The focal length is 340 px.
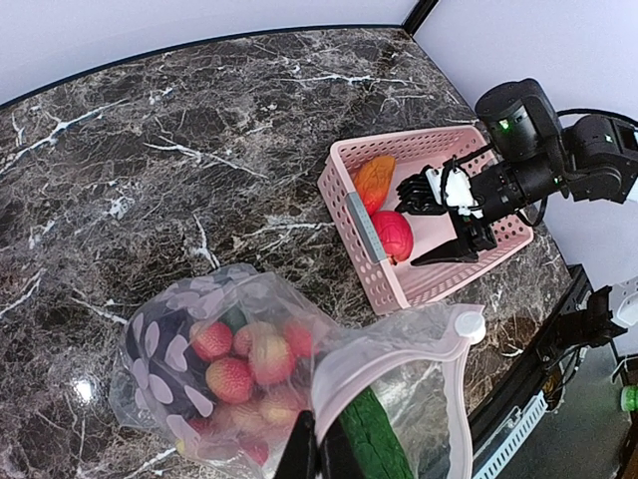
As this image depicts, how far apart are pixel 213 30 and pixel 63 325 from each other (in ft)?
1.684

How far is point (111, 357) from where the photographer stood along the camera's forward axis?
0.302 m

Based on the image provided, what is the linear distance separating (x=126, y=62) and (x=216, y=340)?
448mm

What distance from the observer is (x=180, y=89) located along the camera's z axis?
17.41 inches

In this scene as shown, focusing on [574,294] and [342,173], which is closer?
[342,173]

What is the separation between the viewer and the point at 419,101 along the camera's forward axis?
605 mm

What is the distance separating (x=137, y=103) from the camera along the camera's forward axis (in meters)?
0.412

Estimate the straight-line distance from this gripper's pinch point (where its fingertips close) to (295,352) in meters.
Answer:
0.170

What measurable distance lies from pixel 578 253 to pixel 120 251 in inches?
34.71

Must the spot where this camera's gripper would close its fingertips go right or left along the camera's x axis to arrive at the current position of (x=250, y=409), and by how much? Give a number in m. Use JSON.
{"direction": "left", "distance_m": 0.045}

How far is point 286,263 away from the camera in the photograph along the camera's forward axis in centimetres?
40.4

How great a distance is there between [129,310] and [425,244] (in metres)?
0.395

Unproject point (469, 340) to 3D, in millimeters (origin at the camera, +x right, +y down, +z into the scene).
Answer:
(77, 48, 149)

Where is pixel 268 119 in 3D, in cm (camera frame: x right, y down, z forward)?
(-6.0, -17.5, 47.0)

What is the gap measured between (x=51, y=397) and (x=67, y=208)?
21.8 cm

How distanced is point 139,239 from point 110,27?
0.334m

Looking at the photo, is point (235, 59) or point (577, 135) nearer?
point (577, 135)

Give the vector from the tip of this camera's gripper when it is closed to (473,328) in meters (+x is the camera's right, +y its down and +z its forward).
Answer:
(0.077, -0.011, 0.059)

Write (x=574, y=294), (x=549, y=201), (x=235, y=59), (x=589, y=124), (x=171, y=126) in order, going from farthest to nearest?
(x=549, y=201), (x=574, y=294), (x=235, y=59), (x=171, y=126), (x=589, y=124)

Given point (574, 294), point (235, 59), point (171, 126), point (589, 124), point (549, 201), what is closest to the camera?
point (589, 124)

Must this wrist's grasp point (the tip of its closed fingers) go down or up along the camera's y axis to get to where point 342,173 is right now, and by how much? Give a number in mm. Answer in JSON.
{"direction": "up", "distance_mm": 129}

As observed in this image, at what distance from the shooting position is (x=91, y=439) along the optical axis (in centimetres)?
26.3

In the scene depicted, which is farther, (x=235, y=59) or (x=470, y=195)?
(x=235, y=59)

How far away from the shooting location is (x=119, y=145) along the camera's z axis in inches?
15.11

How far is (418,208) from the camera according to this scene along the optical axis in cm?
30.3

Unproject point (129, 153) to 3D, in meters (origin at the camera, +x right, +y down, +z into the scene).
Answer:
(-0.231, -0.112, 0.385)

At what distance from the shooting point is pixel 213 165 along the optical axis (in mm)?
418
